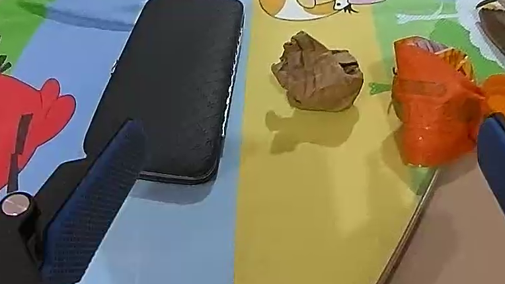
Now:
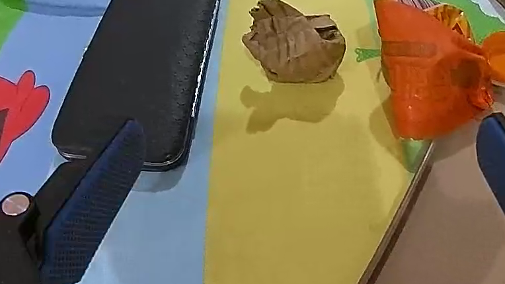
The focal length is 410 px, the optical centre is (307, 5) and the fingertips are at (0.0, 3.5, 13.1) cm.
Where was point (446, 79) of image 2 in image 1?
[453, 115]
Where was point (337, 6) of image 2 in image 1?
[352, 42]
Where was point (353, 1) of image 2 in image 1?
[367, 38]
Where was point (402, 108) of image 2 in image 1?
[414, 138]
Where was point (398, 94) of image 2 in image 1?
[411, 126]
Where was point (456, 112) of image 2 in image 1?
[459, 143]
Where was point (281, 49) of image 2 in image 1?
[308, 80]
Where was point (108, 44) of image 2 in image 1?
[136, 61]
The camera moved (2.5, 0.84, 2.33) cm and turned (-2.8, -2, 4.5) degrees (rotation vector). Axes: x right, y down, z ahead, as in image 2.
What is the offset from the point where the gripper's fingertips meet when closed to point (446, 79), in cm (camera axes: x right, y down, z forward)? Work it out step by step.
Match in image 1: (453, 115)
Lens distortion: too large to triangulate
Depth by eye ~ 18.5 cm
Right of the camera ~ 6.6 cm
Down from the camera ~ 3.5 cm
Offset = (right, down, depth) - fingertips = (6.6, 3.5, 18.5) - (0.0, 3.5, 13.1) = (6.6, 0.0, 5.4) cm
Between the fingers? no
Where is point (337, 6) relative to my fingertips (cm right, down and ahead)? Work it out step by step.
Match in image 1: (352, 42)
Lens distortion: small
Corrected for the turn = (352, 42) rotated by (2.8, 2, -4.5) degrees = (368, 18)
Parallax in x = 368 - 337 = 31 px
Pixels from centre = 368 - 307 = 61 px
Depth = (focal length * move right - pixels from centre * move ahead) / parallax = (410 * 2.5 - 61 * 2.33) / 31 = (1025 - 142.13) / 31 = 882.87 / 31 = 28.5 cm
Right of the camera = (x - centre x) * depth / focal length = (337 - 307) * 28.5 / 410 = 2.1 cm
Down from the camera = (y - centre y) * depth / focal length = (6 - 5) * 28.5 / 410 = 0.1 cm
Offset = (right, down, depth) - fingertips = (2.1, 0.1, 28.5) - (0.0, 3.5, 13.1) = (2.1, -3.4, 15.4) cm
Between the fingers? no
